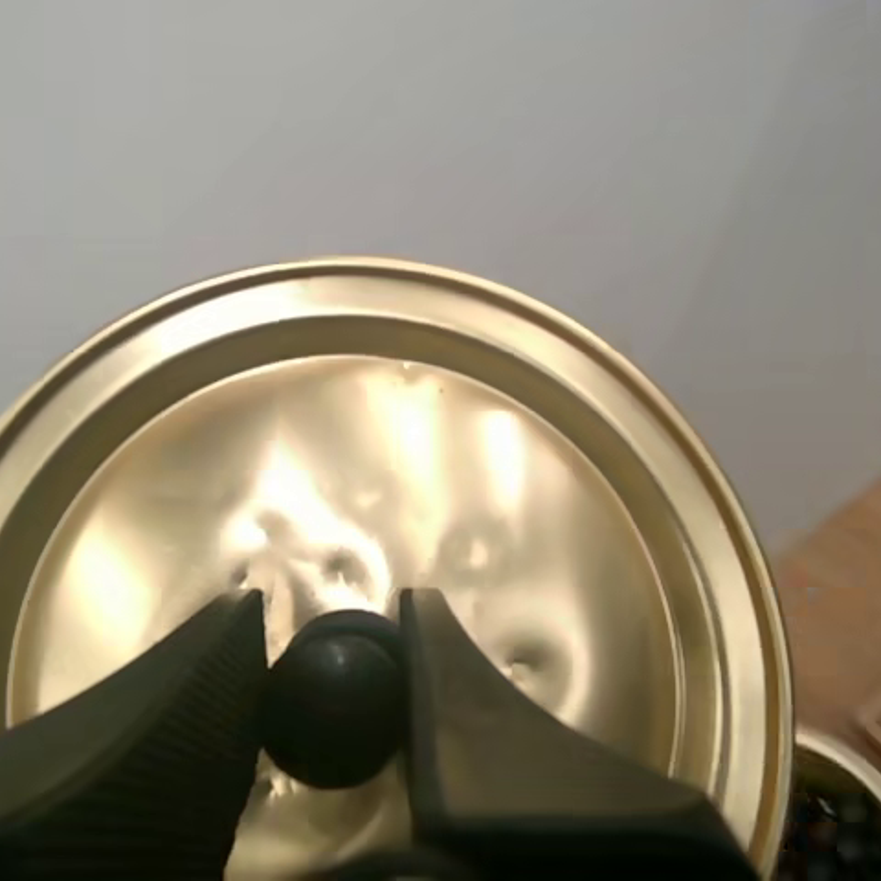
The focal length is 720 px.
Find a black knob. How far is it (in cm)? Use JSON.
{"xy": [333, 702], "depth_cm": 11.5}
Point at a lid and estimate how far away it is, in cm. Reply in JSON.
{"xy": [329, 435], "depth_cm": 16.0}
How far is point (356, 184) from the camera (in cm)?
35.9
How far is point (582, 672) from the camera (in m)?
0.148
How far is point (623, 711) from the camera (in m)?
0.146
